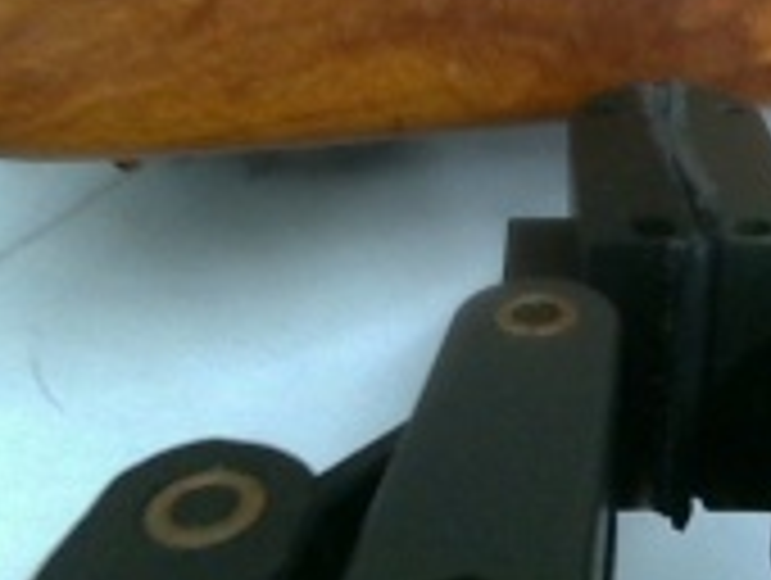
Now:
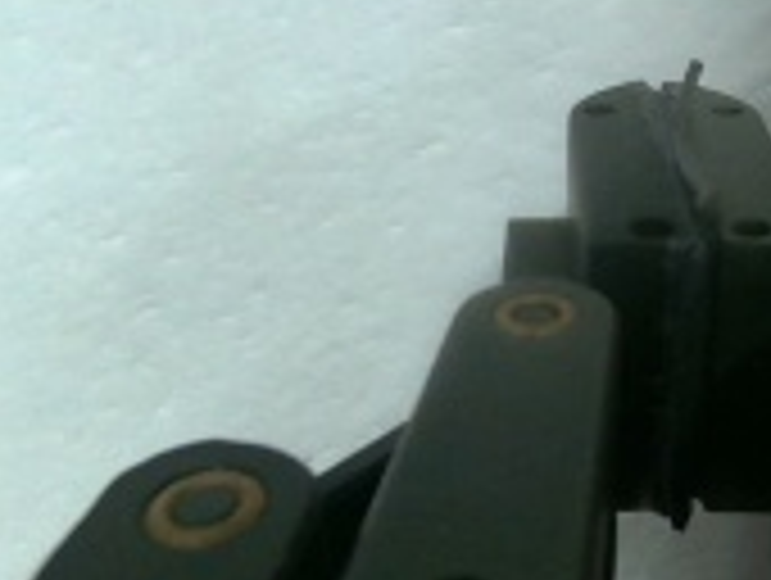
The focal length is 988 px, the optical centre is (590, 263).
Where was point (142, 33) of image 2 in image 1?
out of view
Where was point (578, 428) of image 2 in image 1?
on the gripper
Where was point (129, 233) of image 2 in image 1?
out of view
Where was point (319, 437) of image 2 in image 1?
out of view
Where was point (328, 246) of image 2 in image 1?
out of view
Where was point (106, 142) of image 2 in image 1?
out of view
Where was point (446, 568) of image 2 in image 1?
on the gripper
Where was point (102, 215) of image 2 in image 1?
out of view
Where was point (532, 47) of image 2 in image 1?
out of view
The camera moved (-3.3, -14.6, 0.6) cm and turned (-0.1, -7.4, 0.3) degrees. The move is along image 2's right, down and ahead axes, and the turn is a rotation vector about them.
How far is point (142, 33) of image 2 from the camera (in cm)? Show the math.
Same point in image 1: out of view, so can't triangulate
Depth by eye ~ 11.9 cm
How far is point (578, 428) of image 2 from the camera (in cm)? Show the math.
Same point in image 1: it moves with the camera, so can't triangulate
Depth by eye ~ 6.7 cm
